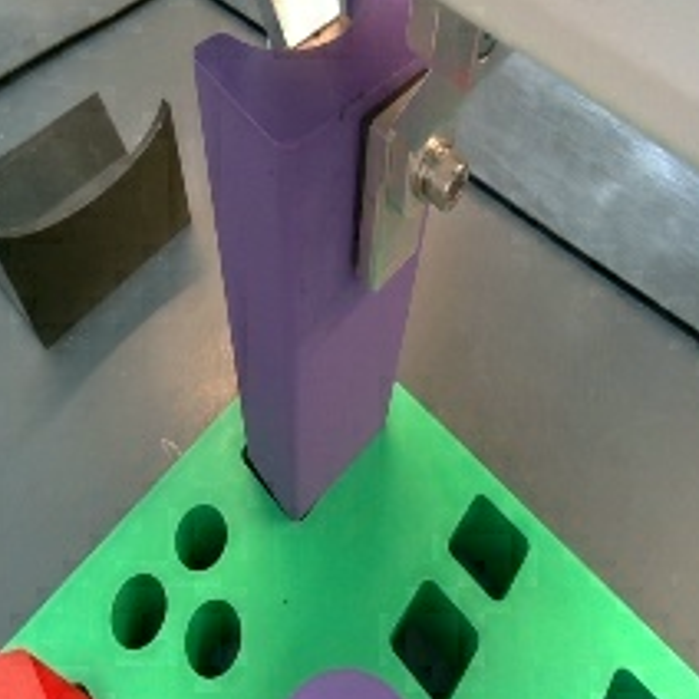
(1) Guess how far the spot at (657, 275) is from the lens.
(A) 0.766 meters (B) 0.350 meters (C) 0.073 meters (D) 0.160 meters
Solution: (B) 0.350 meters
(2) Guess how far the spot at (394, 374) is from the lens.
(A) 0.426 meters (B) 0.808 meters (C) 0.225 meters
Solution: (C) 0.225 meters
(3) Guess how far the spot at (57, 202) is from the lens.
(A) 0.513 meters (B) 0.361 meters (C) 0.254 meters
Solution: (B) 0.361 meters
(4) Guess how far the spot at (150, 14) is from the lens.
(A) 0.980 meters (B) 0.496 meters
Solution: (B) 0.496 meters
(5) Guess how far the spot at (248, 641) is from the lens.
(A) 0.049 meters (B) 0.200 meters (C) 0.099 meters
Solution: (B) 0.200 meters
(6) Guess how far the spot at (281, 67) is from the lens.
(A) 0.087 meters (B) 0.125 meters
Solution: (B) 0.125 meters
